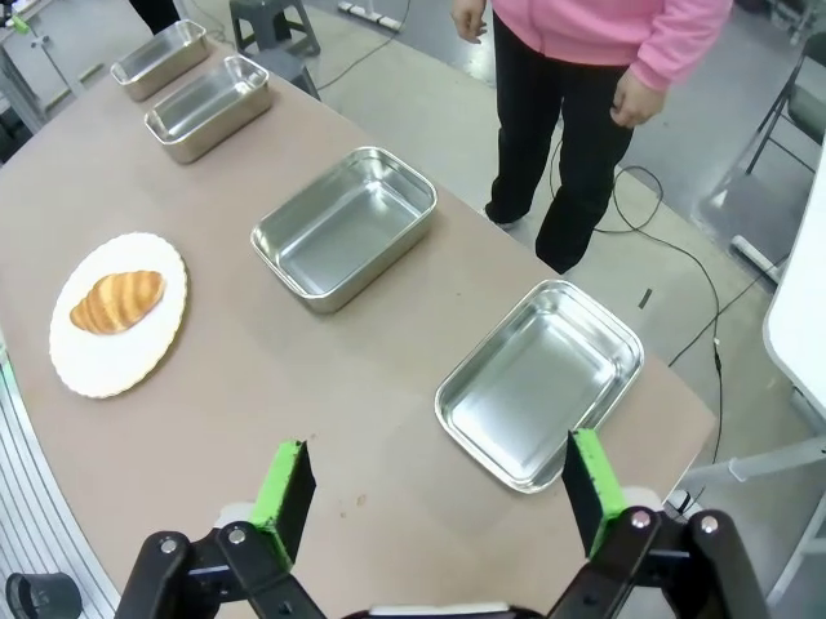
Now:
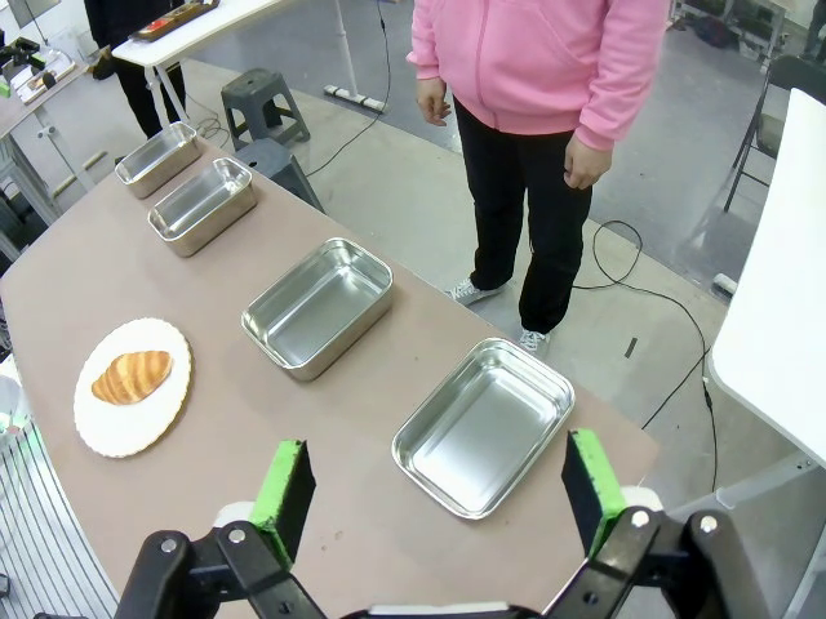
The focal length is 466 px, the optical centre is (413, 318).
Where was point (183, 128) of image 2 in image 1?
[191, 26]
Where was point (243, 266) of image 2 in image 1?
[253, 175]
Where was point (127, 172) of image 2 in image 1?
[124, 72]
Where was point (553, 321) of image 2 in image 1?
[570, 262]
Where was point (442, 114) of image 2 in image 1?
[478, 31]
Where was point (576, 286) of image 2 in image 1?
[595, 229]
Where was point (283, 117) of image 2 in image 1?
[292, 31]
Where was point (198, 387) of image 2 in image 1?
[195, 315]
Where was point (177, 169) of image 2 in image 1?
[181, 70]
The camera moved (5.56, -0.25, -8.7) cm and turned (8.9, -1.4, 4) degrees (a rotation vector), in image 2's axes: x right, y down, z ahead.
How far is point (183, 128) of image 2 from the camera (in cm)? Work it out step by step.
In image 1: (191, 26)
Lens distortion: too large to triangulate
Depth ≈ 88.2 cm
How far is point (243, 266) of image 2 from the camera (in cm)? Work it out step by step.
In image 1: (253, 175)
Lens distortion: too large to triangulate
Depth ≈ 69.1 cm
